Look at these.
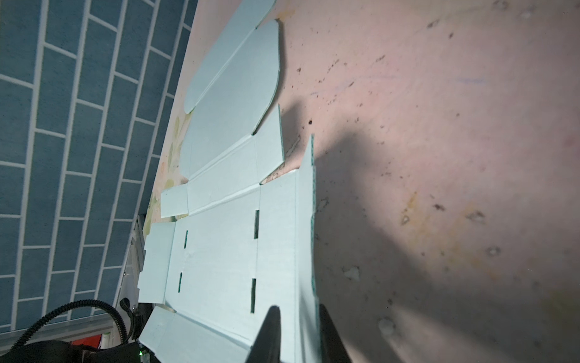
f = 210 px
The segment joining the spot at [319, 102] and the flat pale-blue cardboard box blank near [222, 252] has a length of 13.5 centimeters.
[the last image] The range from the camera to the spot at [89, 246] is 47.1 centimeters.
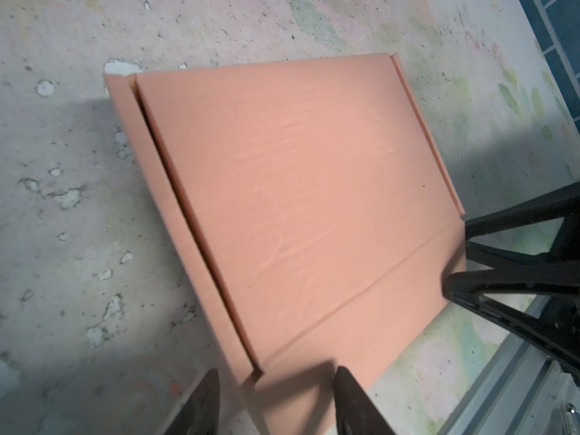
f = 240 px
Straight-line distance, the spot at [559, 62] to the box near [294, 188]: 65.5 centimeters.
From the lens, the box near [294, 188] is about 10.2 centimeters away.
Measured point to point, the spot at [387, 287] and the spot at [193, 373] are 9.6 centimeters apart.
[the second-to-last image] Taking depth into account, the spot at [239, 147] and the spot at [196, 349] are 16.3 centimeters apart.
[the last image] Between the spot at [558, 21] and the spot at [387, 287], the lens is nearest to the spot at [387, 287].
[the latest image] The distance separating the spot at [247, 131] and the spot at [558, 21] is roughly 67.1 centimeters.
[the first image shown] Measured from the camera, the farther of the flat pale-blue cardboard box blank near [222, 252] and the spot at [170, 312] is the spot at [170, 312].
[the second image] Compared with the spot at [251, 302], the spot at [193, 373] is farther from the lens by 2.1 centimeters.
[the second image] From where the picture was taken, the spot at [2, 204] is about 8.9 centimeters away.
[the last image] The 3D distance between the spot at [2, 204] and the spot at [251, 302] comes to 10.4 centimeters.
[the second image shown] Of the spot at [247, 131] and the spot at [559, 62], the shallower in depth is the spot at [247, 131].
